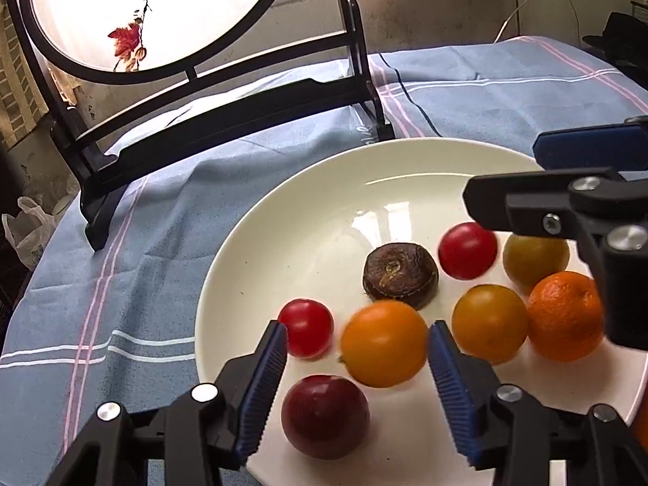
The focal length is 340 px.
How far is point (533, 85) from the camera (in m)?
0.38
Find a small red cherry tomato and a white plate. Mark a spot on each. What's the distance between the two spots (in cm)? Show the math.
Small red cherry tomato: at (307, 321), depth ≈ 16.1 cm
White plate: at (305, 242), depth ≈ 22.9 cm
Gap across the image ≈ 4.1 cm
Depth gap = 22.9 − 16.1 = 6.8 cm
Total distance = √(gap across the image² + depth gap²) = √(4.1² + 6.8²) = 7.9 cm
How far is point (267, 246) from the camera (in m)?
0.22
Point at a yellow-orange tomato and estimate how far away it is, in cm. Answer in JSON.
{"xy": [383, 341], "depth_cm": 13.1}
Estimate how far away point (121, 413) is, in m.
0.06
